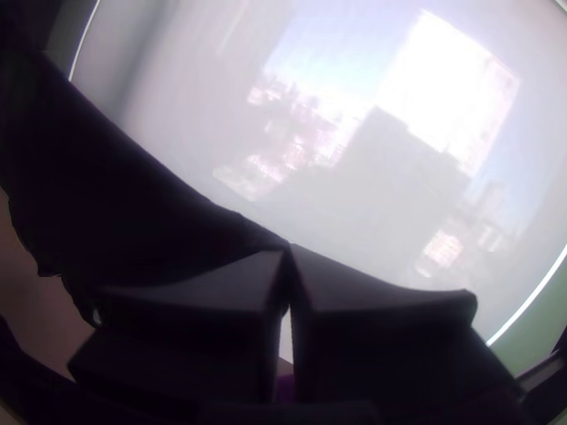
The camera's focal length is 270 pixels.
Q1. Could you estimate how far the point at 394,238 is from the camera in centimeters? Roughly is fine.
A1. 58 centimeters

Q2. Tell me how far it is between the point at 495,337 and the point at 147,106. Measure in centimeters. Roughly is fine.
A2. 125 centimeters

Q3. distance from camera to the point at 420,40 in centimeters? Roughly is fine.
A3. 44 centimeters

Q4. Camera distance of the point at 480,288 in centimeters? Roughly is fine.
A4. 54 centimeters

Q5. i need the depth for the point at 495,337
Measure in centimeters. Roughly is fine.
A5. 55 centimeters

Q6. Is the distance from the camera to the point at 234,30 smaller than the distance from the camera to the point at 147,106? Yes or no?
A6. yes

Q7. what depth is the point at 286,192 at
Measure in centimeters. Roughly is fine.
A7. 63 centimeters

